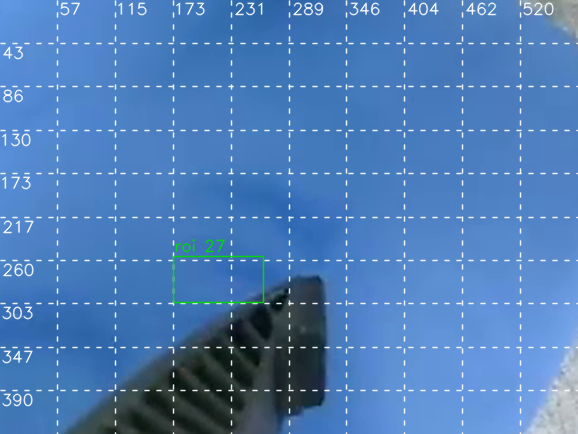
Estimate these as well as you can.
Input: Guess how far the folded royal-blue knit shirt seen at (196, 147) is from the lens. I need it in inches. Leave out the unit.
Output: 7.3
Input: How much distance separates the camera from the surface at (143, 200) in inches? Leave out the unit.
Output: 7.3
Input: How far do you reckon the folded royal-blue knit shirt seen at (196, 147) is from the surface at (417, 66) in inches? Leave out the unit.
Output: 2.0
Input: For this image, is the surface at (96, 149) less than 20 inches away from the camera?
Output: yes
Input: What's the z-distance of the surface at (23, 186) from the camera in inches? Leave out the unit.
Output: 7.3
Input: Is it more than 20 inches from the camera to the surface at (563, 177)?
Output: no
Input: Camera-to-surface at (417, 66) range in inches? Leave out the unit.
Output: 7.1
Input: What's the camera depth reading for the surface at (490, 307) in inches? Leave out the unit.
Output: 7.3
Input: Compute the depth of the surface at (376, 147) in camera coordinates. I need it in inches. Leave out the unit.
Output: 7.3
